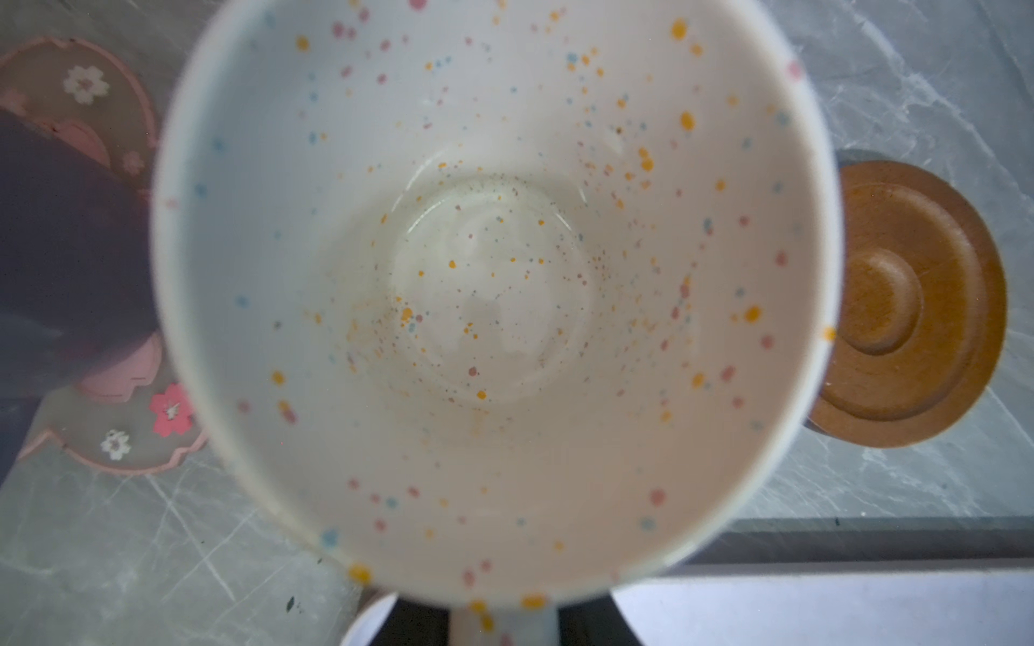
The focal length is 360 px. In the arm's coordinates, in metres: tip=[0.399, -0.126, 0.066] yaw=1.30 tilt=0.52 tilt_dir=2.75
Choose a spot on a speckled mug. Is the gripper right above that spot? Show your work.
Speckled mug: at (491, 280)
Where the gripper would land: (491, 460)
Error right in the picture ≈ -0.001 m
Error up in the picture ≈ 0.066 m
Picture right, in the arm's axes = (cos(yaw), sin(yaw)) = (cos(1.30), sin(1.30)) = (0.267, 0.964)
Picture up, in the arm's axes = (-sin(yaw), cos(yaw)) = (-0.964, 0.267)
Move = error right · picture right + error up · picture up = -0.001 · (0.267, 0.964) + 0.066 · (-0.964, 0.267) = (-0.064, 0.017) m
Goal = tip + move = (0.399, -0.126) + (-0.064, 0.017) = (0.335, -0.109) m
Length of the move = √((-0.064)² + 0.017²) = 0.066 m
Lined up (within 0.02 m)? 0.066 ≥ 0.02, so no
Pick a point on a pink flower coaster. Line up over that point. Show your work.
Pink flower coaster: at (84, 73)
Where the gripper would land: (491, 460)
Error right in the picture ≈ -0.154 m
Error up in the picture ≈ 0.141 m
Picture right, in the arm's axes = (cos(yaw), sin(yaw)) = (cos(1.30), sin(1.30)) = (0.267, 0.964)
Picture up, in the arm's axes = (-sin(yaw), cos(yaw)) = (-0.964, 0.267)
Move = error right · picture right + error up · picture up = -0.154 · (0.267, 0.964) + 0.141 · (-0.964, 0.267) = (-0.177, -0.111) m
Goal = tip + move = (0.399, -0.126) + (-0.177, -0.111) = (0.222, -0.237) m
Length of the move = √((-0.177)² + (-0.111)²) = 0.209 m
Lined up before the move (within 0.02 m)? 0.209 ≥ 0.02, so no
